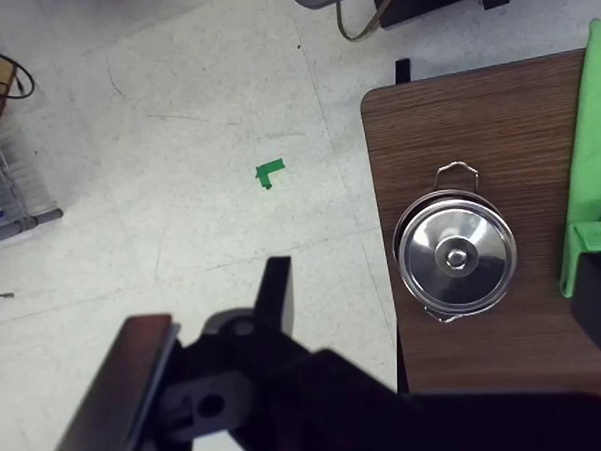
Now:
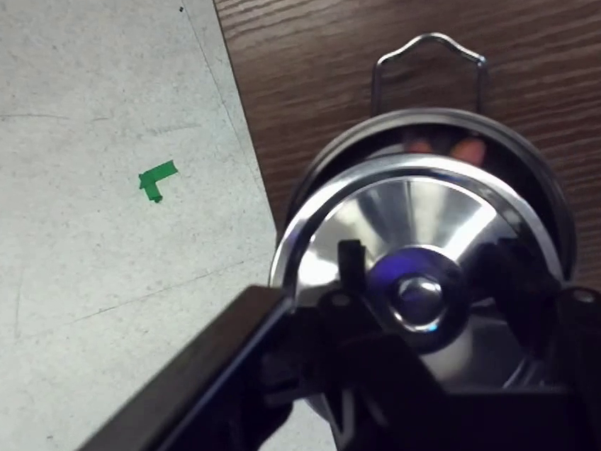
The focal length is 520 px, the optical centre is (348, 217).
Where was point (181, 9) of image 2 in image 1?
[298, 46]
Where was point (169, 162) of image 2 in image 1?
[279, 160]
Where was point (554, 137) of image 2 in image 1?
[502, 204]
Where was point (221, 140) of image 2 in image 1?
[319, 146]
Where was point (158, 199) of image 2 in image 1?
[268, 186]
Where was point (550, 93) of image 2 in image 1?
[501, 186]
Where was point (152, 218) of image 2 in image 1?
[263, 200]
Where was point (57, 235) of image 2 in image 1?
[192, 206]
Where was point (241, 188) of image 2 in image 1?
[331, 183]
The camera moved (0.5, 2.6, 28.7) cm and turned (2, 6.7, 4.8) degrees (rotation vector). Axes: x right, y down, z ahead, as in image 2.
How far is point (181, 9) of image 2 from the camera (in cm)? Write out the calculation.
Match in image 1: (298, 46)
Lens distortion: small
Without the rotation = (298, 46) rotated by (-2, -6.7, -4.8) degrees = (223, 70)
Disparity in y = 70 - 9 = 61 px
Pixels from centre = 70 - 217 = -147 px
Depth = (focal length * move down - pixels from centre * move ahead) / disparity = (520 * 2.6 - (-147) * 28.7) / 61 = (1352 - (-4218.9)) / 61 = 5570.9 / 61 = 91.3 cm
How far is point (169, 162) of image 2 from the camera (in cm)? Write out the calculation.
Match in image 1: (279, 160)
Lens distortion: small
Without the rotation = (279, 160) rotated by (-2, -6.7, -4.8) degrees = (212, 186)
Disparity in x = 212 - 169 = 43 px
Pixels from centre = 212 - 348 = -136 px
Depth = (focal length * move right - pixels from centre * move ahead) / disparity = (520 * 0.5 - (-136) * 28.7) / 43 = (260 - (-3903.2)) / 43 = 4163.2 / 43 = 96.8 cm
